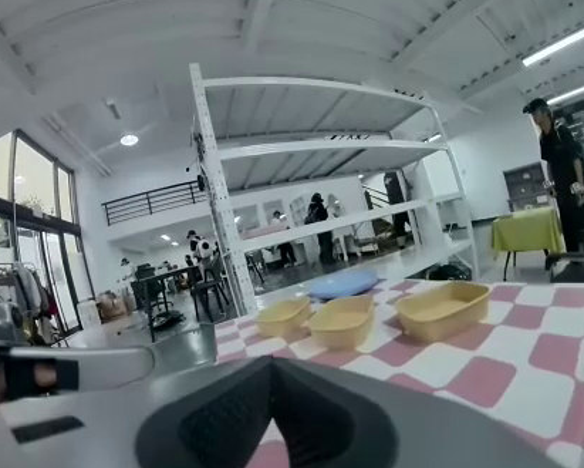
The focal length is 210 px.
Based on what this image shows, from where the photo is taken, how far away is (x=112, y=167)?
4.784 metres

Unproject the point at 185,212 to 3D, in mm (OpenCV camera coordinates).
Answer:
(-2859, -614, 5414)

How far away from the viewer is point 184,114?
446.3 centimetres

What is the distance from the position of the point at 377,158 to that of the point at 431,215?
1.003 m

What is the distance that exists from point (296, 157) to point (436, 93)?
3439 millimetres

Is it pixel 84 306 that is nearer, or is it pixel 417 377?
pixel 417 377

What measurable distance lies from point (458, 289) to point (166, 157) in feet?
21.969

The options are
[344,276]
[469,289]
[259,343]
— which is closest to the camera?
[469,289]

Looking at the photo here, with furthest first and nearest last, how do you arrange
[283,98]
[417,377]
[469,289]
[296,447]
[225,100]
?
[283,98]
[225,100]
[469,289]
[417,377]
[296,447]

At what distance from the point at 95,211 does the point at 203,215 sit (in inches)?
116.65

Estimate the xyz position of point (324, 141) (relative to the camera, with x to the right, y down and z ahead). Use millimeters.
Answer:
(179, -501, 1130)

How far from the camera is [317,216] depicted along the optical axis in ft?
14.237

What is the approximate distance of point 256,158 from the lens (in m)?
1.076

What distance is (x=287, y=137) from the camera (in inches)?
69.12

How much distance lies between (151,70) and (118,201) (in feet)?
11.247

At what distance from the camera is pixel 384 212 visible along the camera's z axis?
123.2 centimetres

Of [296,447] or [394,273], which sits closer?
[296,447]

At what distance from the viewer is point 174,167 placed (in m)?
5.494

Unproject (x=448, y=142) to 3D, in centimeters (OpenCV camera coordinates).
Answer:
(142.0, -84.7, 168.9)

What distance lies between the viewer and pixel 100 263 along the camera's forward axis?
416.3cm

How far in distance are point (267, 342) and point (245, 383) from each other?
1.419 feet

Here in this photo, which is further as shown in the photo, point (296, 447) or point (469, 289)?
point (469, 289)

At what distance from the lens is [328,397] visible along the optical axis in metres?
0.064
